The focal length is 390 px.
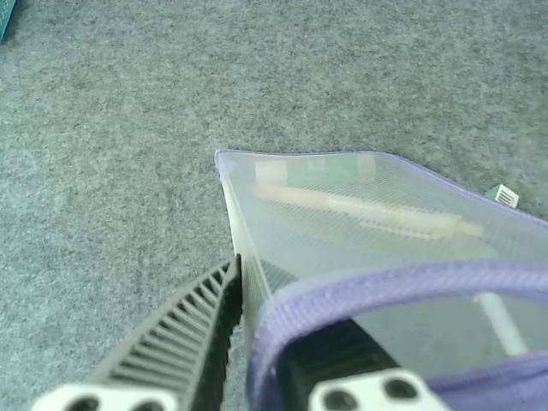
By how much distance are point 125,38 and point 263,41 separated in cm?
11.9

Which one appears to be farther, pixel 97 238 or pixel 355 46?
pixel 355 46

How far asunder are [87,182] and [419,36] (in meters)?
0.29

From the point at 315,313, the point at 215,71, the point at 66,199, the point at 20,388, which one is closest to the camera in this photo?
the point at 315,313

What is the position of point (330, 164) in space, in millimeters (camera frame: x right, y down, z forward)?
(42, -30, 281)

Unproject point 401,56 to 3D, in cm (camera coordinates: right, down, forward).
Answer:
(10.7, -12.3, 32.1)

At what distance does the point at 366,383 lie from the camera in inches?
2.91

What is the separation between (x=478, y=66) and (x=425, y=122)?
7.0cm

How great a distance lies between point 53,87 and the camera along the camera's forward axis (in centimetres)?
32.2

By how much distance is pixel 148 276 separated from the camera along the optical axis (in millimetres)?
271

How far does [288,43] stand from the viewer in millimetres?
329

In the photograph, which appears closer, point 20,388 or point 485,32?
point 20,388

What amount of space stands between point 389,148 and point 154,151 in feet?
0.59

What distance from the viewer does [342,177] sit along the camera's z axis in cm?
26.6

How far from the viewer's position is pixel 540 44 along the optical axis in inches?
12.64

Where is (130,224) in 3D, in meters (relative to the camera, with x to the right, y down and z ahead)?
(-0.103, 0.014, 0.283)

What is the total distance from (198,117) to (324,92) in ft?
0.34

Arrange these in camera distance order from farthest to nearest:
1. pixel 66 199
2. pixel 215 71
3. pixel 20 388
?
1. pixel 215 71
2. pixel 66 199
3. pixel 20 388

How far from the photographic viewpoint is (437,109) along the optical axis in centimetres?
30.5

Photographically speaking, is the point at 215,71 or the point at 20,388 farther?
the point at 215,71

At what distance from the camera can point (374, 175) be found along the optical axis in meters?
0.27

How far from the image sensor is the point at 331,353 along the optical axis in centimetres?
8.8

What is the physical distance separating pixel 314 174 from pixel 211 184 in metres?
0.08
